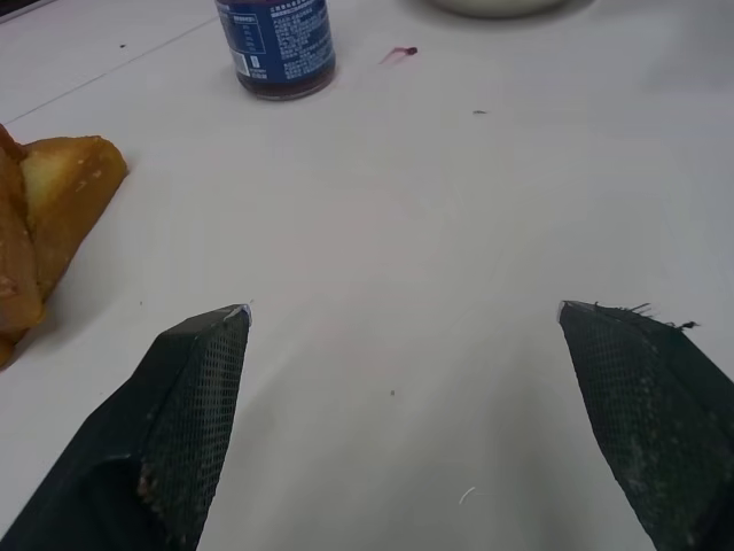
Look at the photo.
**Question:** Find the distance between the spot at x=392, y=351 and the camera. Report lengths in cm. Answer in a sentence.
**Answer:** The spot at x=392, y=351 is at a depth of 14.9 centimetres.

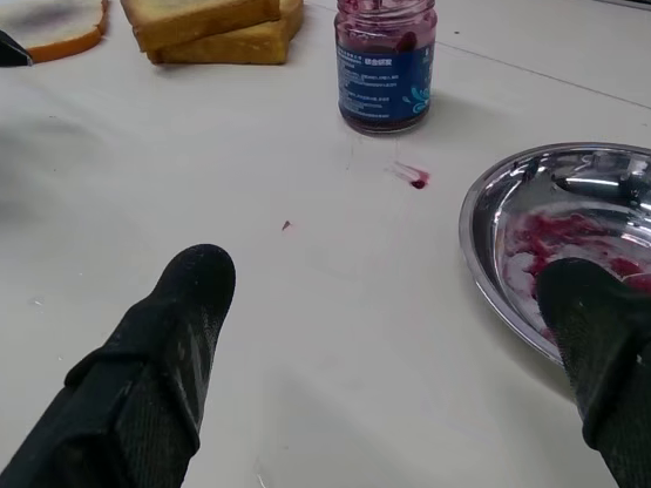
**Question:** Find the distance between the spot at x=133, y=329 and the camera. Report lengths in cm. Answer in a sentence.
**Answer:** The spot at x=133, y=329 is at a depth of 7.2 centimetres.

